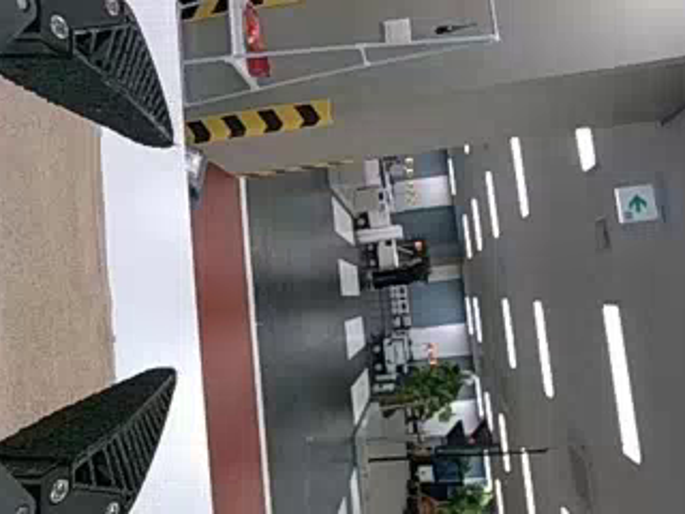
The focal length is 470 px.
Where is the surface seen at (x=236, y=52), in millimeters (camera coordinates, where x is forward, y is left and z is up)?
(1968, 447, 865)

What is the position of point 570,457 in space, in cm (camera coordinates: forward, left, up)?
(535.8, -267.9, -235.3)

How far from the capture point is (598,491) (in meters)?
4.527

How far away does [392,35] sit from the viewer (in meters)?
2.205

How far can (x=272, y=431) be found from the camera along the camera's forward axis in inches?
137.11

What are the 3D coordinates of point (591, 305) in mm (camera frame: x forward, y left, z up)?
(4255, -2328, -449)

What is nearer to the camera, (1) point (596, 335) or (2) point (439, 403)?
(1) point (596, 335)

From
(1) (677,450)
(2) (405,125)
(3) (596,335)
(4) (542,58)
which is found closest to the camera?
(4) (542,58)

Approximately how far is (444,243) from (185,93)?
8.046 metres

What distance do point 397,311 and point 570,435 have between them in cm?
507.8

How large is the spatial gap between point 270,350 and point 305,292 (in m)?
1.285

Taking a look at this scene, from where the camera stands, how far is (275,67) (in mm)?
2290

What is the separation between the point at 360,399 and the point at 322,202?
322.7 centimetres

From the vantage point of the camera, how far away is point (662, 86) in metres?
2.235

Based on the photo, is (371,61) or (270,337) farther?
(270,337)

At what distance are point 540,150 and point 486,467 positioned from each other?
750.8cm

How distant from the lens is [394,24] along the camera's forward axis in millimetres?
2205

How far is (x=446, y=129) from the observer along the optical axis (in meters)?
2.568

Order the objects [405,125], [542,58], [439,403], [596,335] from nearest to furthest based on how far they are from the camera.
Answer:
[542,58], [405,125], [596,335], [439,403]

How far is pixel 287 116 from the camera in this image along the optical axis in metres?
2.290

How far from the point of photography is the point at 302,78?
7.155 feet

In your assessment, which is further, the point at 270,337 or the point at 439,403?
the point at 439,403

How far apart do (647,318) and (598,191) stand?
1.155 m
